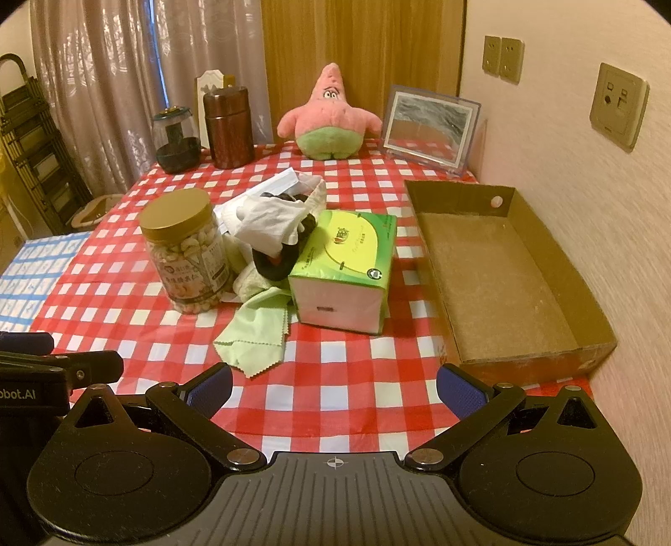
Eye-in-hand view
The image puts the point at [185, 267] at a depth of 13.4 in.
Of the point at [101, 163] and the point at [420, 308], the one farther from the camera is the point at [101, 163].
In the real scene, the point at [552, 385] and the point at [420, 308] are separated by 7.6 in, point to point.
Comparing the point at [485, 327] and the point at [406, 478], the more distant object is the point at [485, 327].
The camera is separated from the point at [552, 385] by 11.3 in.
